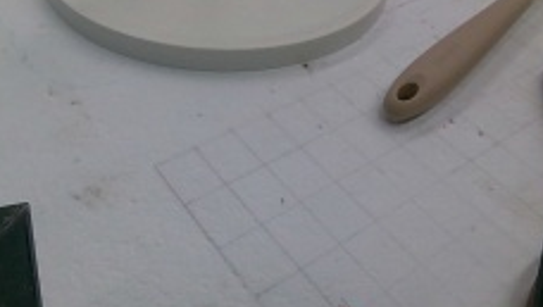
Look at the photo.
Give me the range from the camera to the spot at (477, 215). Looking through the camera, the spot at (477, 215) is about 21.4 cm away.
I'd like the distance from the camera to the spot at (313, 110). The camera depth at the spot at (313, 110) is 24.7 cm.
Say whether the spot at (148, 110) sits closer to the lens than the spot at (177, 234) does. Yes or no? No.
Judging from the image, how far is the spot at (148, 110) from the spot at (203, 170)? The real-world distance between the spot at (148, 110) and the spot at (203, 170) is approximately 4.4 cm.
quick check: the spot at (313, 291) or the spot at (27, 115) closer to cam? Checking the spot at (313, 291) against the spot at (27, 115), the one with less depth is the spot at (313, 291).
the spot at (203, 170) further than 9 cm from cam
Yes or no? Yes.
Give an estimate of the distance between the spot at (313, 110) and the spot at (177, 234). The actual distance between the spot at (313, 110) and the spot at (177, 234) is close to 9.2 cm.
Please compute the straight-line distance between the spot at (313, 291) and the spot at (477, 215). As the crow flies, the spot at (313, 291) to the spot at (477, 215) is 7.9 cm.
